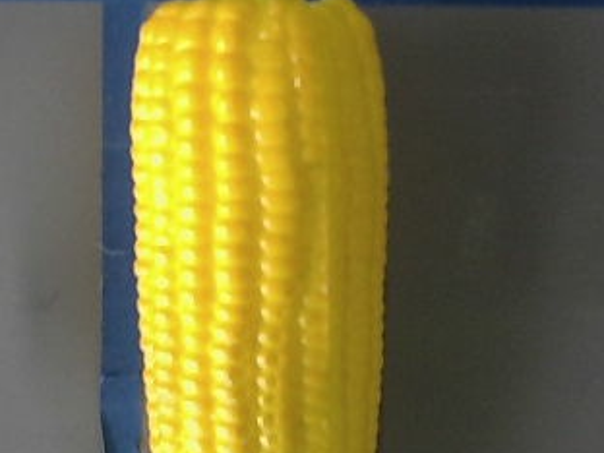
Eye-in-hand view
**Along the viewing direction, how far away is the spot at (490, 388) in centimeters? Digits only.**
22.1

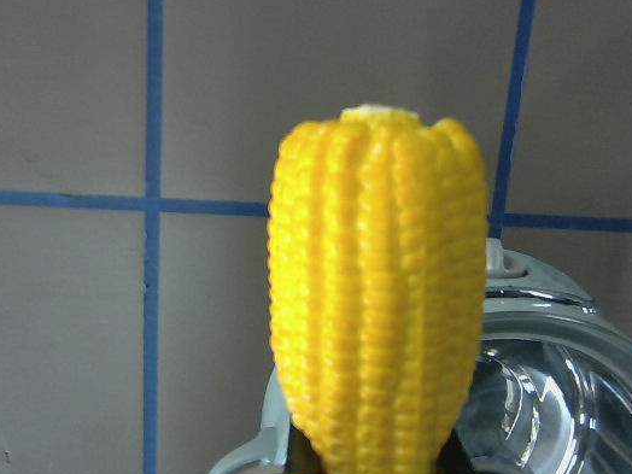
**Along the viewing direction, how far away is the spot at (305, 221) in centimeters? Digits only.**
12.1

